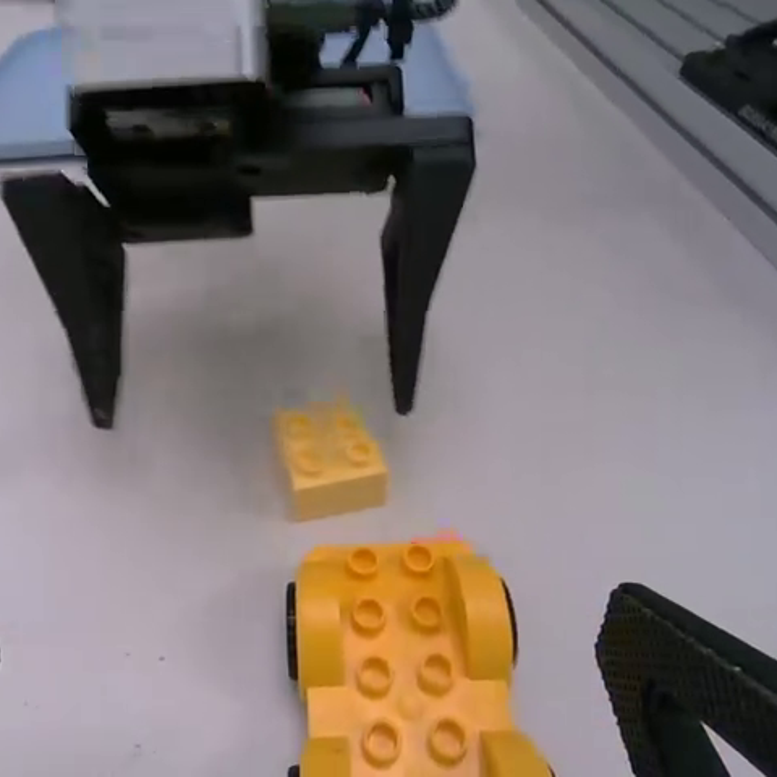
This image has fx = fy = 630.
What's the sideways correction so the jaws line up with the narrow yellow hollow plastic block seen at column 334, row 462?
1.3 cm to the right.
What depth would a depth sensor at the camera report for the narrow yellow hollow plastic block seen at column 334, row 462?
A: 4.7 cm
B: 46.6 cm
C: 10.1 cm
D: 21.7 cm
D
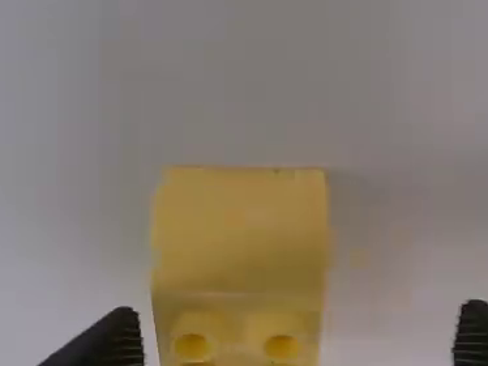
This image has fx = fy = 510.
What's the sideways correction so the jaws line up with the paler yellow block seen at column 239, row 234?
1.1 cm to the left.
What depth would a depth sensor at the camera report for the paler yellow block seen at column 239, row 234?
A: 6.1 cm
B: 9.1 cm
B
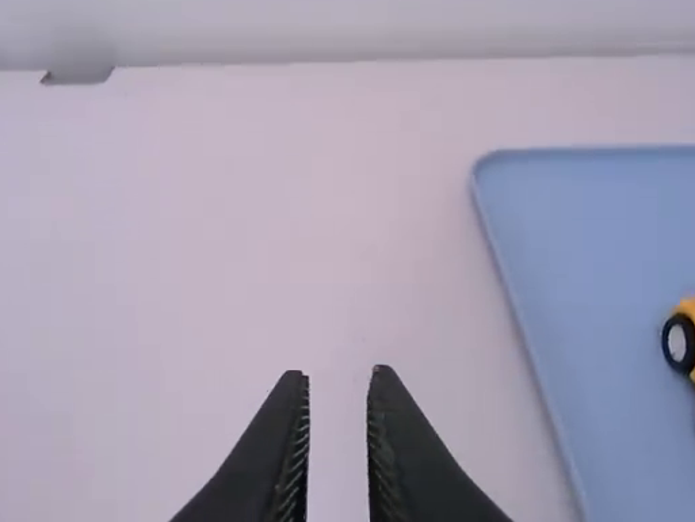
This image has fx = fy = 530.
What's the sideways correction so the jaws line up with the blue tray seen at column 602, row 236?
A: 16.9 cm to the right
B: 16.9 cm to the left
A
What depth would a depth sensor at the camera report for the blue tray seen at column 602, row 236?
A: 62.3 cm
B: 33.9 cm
B
